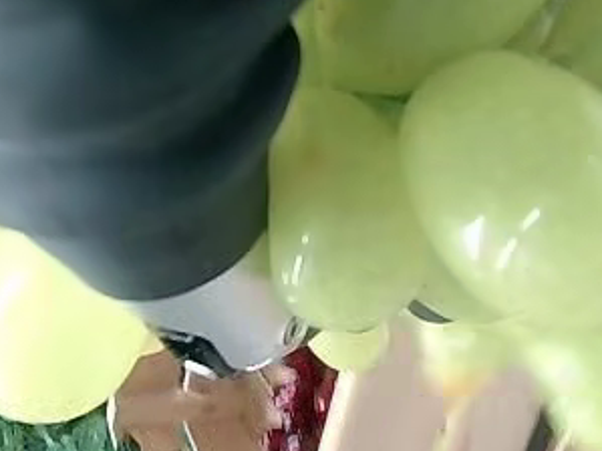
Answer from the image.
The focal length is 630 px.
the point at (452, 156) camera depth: 0.069 m
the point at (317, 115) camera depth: 0.082 m
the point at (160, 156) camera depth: 0.062 m
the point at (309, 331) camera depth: 0.100 m
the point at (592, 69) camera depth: 0.091 m
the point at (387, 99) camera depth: 0.090 m
